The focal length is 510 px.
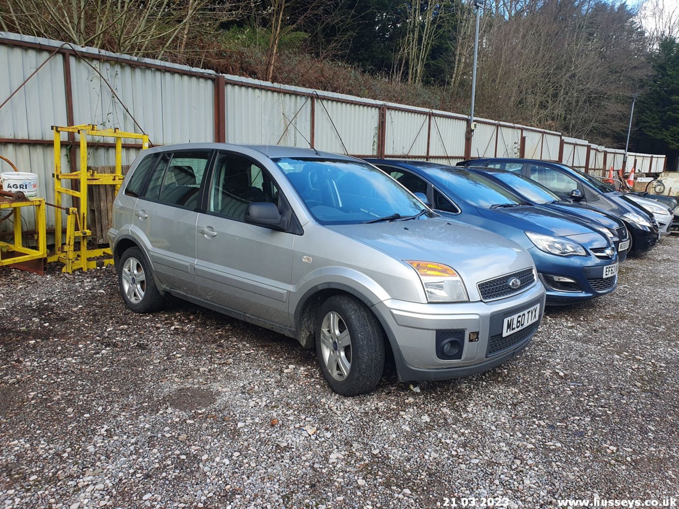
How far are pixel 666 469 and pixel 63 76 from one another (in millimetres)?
7469

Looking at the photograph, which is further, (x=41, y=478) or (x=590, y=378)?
(x=590, y=378)

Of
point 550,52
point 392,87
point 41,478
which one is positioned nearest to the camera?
point 41,478

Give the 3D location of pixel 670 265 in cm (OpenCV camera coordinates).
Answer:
(542, 19, 835)

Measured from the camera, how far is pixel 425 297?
299 cm

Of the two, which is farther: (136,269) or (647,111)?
(647,111)

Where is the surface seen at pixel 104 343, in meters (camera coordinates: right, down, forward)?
(-1.91, 0.73, 4.14)

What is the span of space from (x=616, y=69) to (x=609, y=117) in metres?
3.60

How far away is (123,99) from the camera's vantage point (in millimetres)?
7387

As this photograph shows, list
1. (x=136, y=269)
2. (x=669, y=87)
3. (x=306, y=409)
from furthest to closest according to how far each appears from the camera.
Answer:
1. (x=669, y=87)
2. (x=136, y=269)
3. (x=306, y=409)

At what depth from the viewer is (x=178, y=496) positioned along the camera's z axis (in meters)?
2.37

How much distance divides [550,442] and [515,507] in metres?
0.68

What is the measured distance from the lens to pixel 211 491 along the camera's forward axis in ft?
7.89

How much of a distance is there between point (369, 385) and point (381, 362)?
181mm

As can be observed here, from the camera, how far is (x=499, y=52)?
26219 millimetres

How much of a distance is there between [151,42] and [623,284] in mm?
9111

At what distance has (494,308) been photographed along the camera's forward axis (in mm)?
3125

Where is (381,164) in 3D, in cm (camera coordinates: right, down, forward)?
(54, -117, 661)

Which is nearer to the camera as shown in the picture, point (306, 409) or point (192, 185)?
point (306, 409)

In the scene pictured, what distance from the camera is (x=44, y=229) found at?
6.01m

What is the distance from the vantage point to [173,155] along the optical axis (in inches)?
183

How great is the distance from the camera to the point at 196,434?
2883 millimetres

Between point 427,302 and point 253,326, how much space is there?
6.93ft
